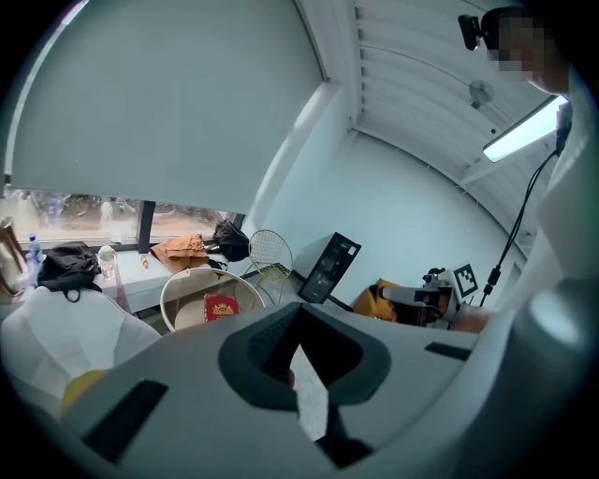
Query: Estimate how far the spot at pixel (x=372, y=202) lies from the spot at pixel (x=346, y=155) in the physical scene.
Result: 88.6 cm.
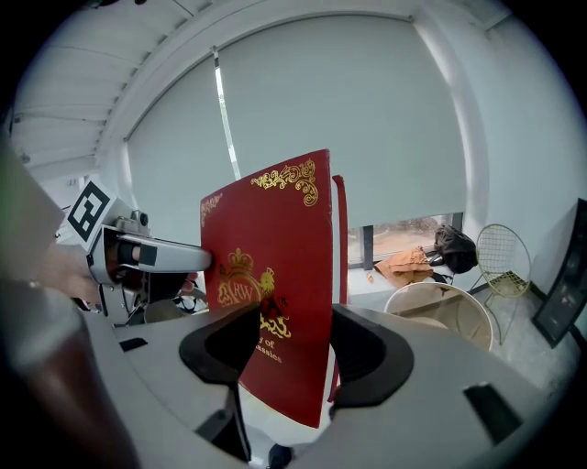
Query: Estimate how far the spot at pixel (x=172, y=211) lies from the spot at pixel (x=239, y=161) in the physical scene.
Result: 89.8 cm.
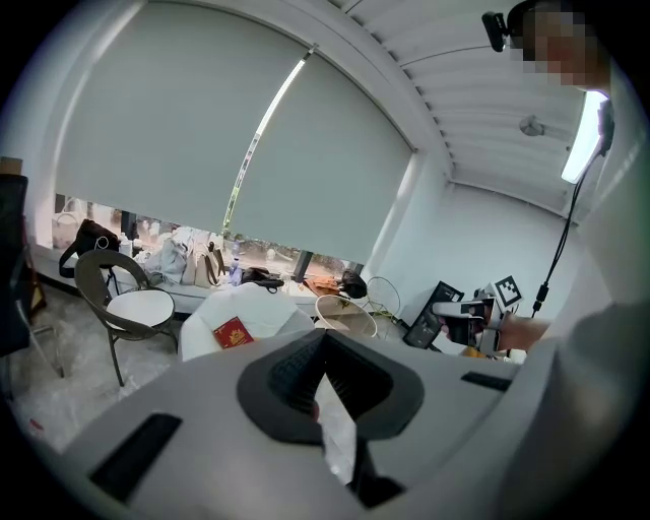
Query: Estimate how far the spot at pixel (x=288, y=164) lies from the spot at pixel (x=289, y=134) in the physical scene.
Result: 23.8 cm.
